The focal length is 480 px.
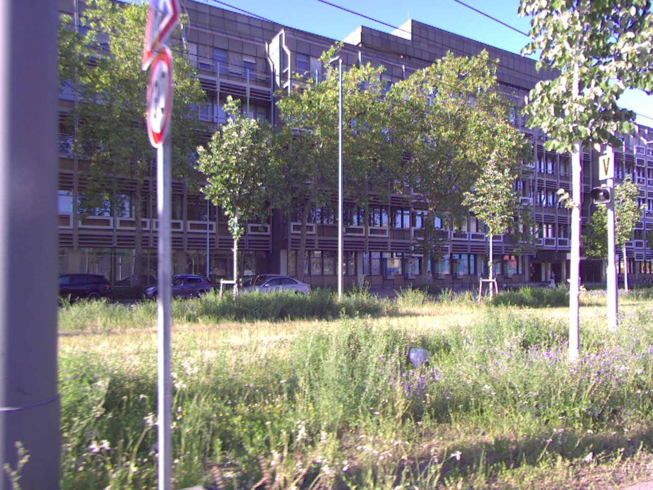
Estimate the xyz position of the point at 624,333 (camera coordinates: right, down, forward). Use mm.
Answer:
(3981, 1148, 6432)

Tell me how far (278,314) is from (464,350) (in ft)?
25.2

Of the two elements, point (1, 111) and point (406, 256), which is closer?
point (1, 111)

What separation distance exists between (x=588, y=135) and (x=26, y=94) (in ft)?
18.0

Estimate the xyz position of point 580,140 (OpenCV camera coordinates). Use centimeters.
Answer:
(286, -113, 549)

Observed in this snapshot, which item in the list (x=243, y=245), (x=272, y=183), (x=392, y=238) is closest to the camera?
(x=272, y=183)

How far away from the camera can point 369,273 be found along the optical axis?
4398 cm

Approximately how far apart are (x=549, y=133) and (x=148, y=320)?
9.50 m

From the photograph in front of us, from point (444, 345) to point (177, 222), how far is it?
1346 inches

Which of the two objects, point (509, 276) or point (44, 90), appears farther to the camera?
point (509, 276)

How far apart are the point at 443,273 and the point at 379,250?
8.13m

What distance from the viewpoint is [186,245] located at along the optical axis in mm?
39198

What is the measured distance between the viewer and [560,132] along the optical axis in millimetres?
5218

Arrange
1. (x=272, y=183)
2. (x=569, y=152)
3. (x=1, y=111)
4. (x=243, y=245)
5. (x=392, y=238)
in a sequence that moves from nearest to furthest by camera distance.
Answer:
(x=1, y=111)
(x=569, y=152)
(x=272, y=183)
(x=243, y=245)
(x=392, y=238)

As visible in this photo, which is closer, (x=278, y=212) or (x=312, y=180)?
(x=312, y=180)

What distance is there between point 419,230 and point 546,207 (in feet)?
99.0

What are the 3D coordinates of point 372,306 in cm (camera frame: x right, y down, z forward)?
(134, 177, 1427)

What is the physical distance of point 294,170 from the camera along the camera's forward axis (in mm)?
33982

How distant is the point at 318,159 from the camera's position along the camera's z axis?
95.6 ft

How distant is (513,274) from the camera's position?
53734 millimetres

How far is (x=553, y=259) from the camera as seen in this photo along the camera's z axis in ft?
206

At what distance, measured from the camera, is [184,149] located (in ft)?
100

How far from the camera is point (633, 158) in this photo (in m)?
64.3
